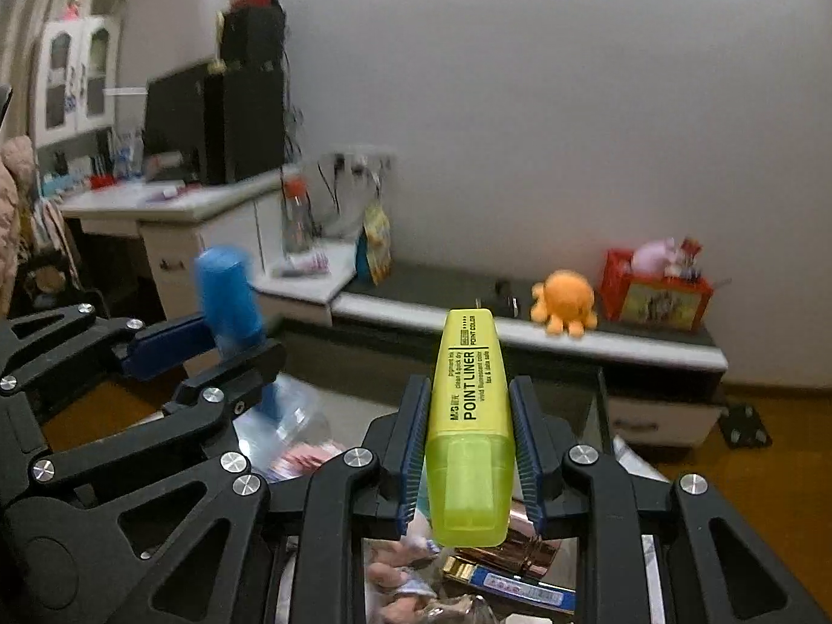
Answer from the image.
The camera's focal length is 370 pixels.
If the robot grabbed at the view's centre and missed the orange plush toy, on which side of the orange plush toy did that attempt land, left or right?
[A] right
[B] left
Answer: B
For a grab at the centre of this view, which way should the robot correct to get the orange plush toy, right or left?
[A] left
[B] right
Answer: B
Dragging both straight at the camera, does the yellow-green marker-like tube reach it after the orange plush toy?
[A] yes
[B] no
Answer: B
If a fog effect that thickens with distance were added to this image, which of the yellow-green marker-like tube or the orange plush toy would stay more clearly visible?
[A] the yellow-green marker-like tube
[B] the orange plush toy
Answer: A
